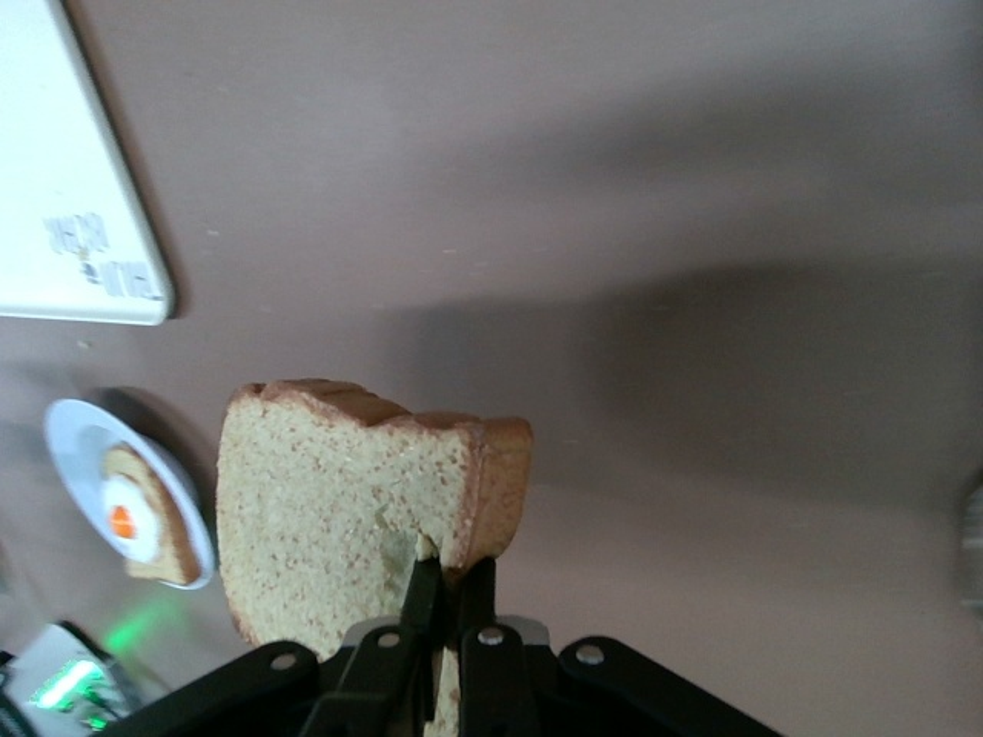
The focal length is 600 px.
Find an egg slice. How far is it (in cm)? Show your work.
Location: (131, 521)
Edges: (104, 481), (153, 559)
Size in pixels = sqrt((153 - 104)^2 + (559 - 481)^2) = 92 px
Real size ≈ 8.7 cm
Distance from the camera = focal length * real size / size in pixels = 600 * 8.7 / 92 = 56.7 cm
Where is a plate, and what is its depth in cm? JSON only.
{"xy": [83, 430], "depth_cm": 55.1}
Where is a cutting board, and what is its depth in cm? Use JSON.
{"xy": [80, 254], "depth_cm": 47.0}
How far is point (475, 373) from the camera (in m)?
0.336
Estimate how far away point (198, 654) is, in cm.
74.8
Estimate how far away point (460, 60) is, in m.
0.262
